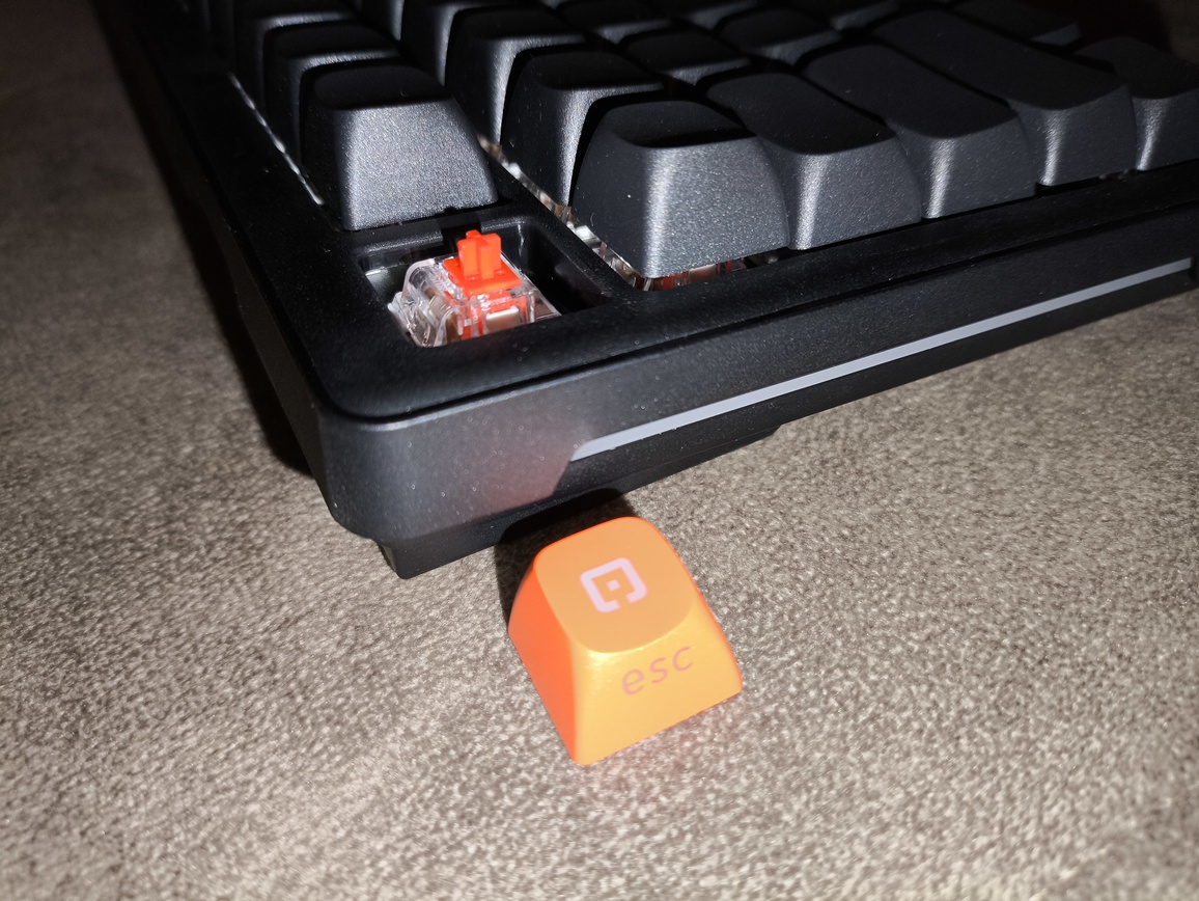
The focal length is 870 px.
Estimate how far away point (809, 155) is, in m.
0.10
